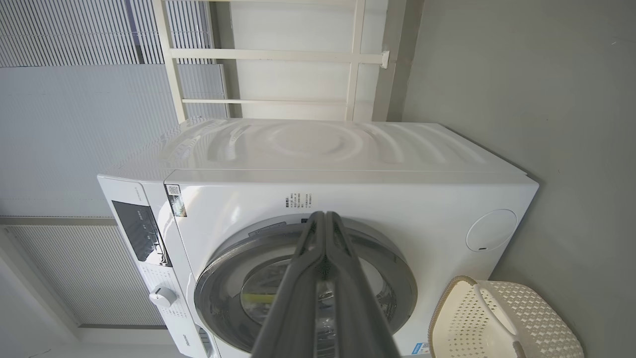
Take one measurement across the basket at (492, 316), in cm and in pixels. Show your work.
Physical size ≈ 24.2 cm
Edges: (433, 316), (559, 316)
Size in pixels = 559 − 433 = 126 px
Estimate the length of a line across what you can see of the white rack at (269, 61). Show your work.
Physical size ≈ 89.1 cm
Edges: (164, 61), (387, 61)
Size in pixels = 387 − 164 = 223 px
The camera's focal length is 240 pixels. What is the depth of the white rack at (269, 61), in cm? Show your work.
Depth = focal length × physical size / size in pixels = 240 × 89.1 / 223 = 95.9 cm
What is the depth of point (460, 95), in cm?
68.0
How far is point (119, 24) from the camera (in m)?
1.00
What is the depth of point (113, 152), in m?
1.25
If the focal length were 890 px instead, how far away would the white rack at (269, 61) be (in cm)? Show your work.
Depth = focal length × physical size / size in pixels = 890 × 89.1 / 223 = 355.6 cm
